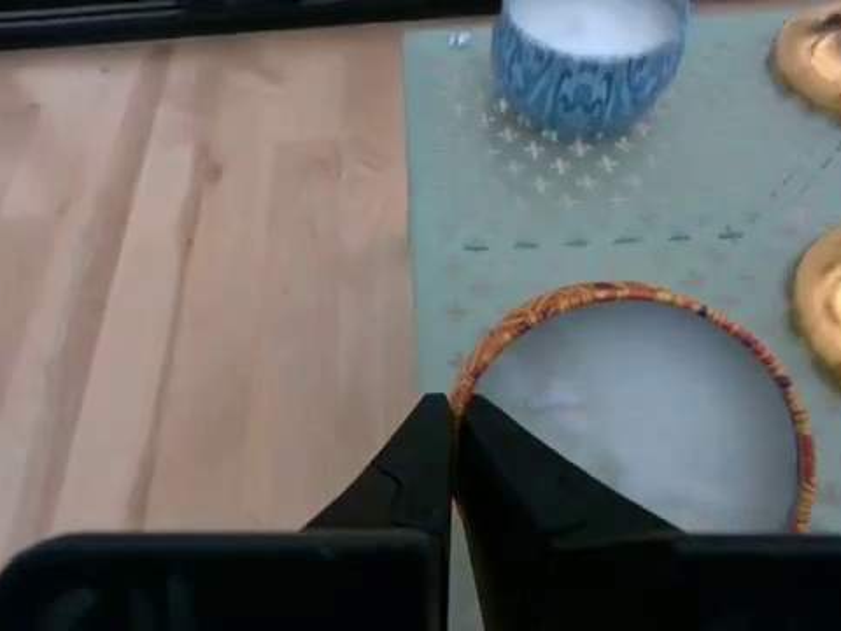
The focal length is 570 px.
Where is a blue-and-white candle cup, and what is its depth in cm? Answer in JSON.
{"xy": [593, 62], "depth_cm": 17.0}
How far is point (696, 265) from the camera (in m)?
0.172
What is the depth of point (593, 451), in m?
0.104
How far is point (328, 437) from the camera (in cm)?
29.4
